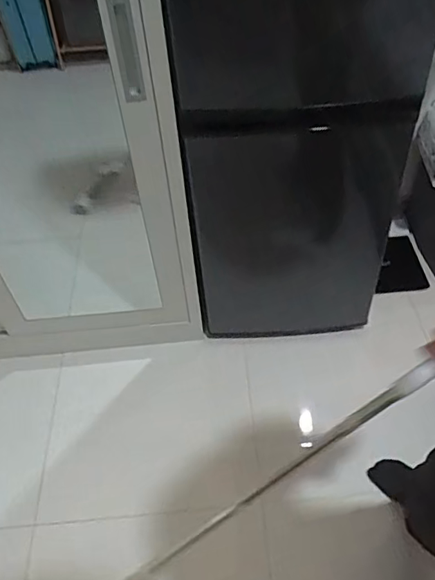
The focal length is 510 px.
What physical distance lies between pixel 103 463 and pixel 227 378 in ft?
1.425

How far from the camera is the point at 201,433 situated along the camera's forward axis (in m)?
1.590

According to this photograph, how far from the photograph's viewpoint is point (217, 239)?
1.473 meters

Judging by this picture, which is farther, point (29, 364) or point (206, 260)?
point (29, 364)

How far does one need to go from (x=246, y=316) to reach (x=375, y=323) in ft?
1.376

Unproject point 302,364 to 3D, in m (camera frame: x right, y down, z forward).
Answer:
(0.270, 0.235, 1.653)

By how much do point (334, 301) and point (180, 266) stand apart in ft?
1.803

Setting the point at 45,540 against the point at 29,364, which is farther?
the point at 29,364

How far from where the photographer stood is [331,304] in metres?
1.707

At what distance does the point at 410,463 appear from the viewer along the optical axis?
1.387 metres

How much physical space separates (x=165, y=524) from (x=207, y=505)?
0.376 feet

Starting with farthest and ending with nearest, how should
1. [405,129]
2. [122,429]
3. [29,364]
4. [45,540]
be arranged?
[29,364], [122,429], [45,540], [405,129]

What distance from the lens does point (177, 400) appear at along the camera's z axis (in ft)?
5.315

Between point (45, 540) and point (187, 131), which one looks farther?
point (45, 540)

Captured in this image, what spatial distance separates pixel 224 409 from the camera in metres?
1.610

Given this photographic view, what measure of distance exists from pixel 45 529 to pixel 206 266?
81.5cm

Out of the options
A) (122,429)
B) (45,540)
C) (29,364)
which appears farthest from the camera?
(29,364)

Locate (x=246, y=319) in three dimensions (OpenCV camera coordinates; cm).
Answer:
(9.2, 9.5, 165.7)

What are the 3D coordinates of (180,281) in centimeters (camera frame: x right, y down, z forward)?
(-11.0, -2.5, 153.4)

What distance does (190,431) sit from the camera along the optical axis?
158.4cm

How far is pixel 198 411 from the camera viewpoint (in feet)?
5.243

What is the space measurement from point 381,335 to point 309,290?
10.64 inches

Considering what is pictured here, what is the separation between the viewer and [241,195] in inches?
53.38
